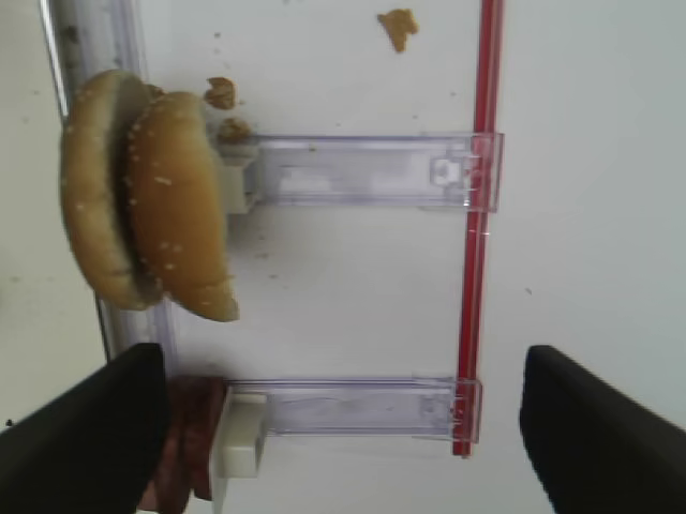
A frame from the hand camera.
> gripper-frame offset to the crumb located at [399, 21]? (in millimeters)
Right: 25 millimeters, up: 79 millimeters, forward: 154 millimeters.
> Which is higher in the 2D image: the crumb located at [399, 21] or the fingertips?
The crumb located at [399, 21].
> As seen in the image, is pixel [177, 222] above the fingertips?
Yes.
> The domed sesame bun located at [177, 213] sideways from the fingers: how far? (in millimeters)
Left: 52 millimeters.
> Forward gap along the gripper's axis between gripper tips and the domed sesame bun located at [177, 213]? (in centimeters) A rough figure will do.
6 centimeters.
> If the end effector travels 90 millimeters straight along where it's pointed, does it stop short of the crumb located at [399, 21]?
Yes.
